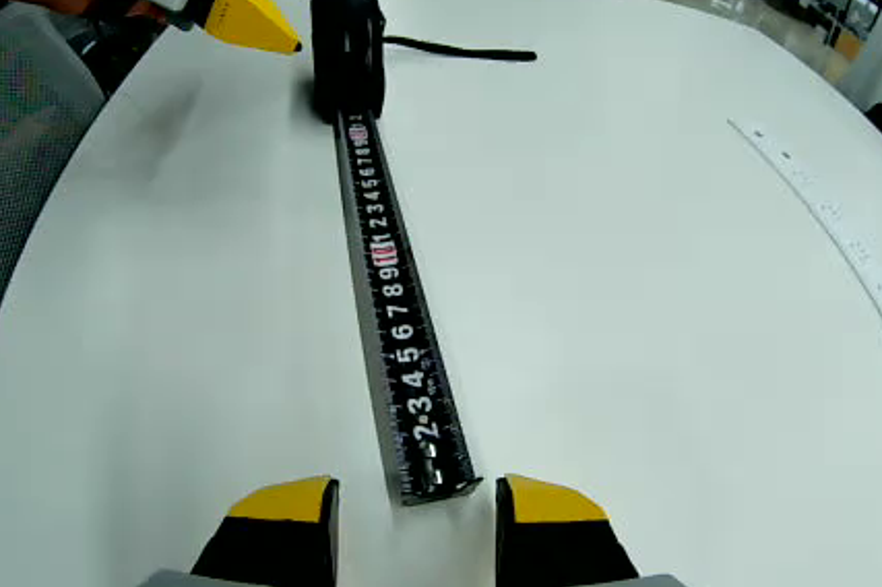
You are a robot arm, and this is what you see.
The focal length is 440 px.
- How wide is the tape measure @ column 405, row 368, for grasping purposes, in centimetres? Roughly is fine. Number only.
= 3
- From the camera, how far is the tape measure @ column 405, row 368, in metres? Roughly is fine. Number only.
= 0.15
